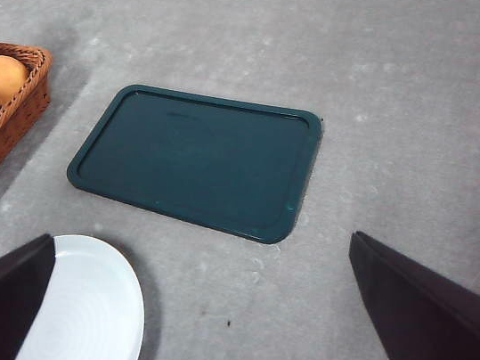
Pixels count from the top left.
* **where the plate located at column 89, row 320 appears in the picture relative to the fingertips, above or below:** Below
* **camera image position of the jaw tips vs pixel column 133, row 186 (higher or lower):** Lower
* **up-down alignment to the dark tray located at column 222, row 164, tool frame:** Down: 3.9 inches
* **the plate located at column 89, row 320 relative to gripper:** Left: 4.0 inches, down: 7.9 inches and forward: 7.0 inches
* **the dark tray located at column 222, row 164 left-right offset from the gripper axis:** Right: 0.8 inches
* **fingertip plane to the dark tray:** 11.5 inches
